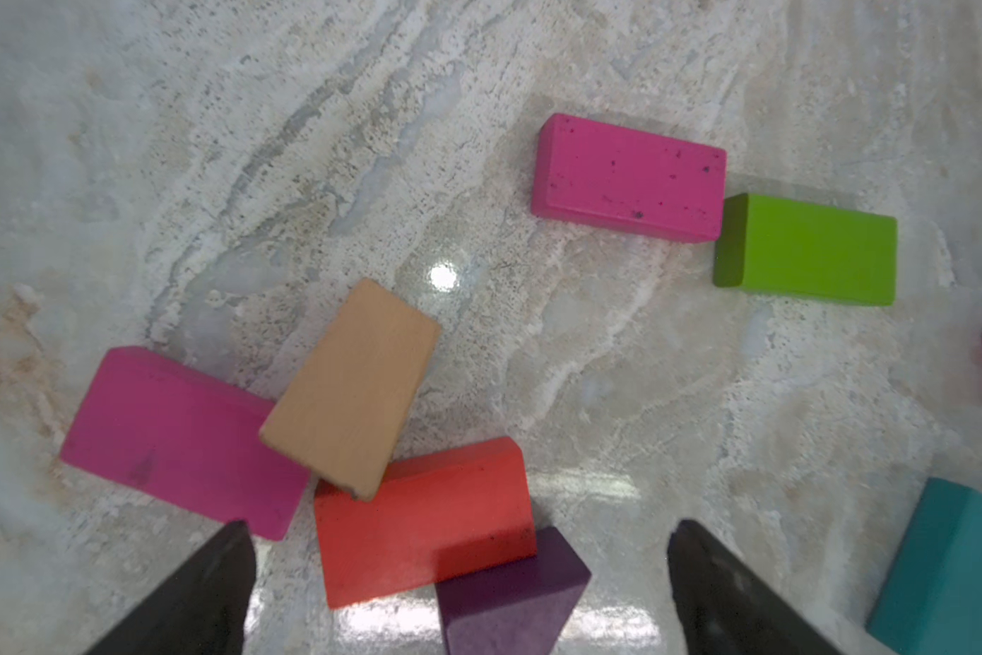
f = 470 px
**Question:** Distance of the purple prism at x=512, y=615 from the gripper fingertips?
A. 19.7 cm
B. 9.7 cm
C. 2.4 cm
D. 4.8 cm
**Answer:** D

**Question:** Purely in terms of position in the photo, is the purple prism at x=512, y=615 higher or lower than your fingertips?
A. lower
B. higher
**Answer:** A

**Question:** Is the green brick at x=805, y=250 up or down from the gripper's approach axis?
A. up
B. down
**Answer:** A

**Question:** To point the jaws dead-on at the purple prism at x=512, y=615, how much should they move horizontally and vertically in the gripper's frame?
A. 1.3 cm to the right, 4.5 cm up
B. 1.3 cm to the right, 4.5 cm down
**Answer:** B

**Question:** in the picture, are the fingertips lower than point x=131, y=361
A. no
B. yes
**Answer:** B

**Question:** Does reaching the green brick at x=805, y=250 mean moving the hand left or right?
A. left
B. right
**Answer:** B

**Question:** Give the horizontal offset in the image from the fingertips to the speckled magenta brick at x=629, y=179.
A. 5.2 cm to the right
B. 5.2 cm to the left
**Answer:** A

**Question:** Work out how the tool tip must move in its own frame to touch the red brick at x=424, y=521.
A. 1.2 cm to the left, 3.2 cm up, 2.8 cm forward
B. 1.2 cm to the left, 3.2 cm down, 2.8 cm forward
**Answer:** B

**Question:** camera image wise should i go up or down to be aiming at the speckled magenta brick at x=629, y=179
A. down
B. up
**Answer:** B

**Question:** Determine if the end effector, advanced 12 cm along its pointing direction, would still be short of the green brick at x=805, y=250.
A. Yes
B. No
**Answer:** B

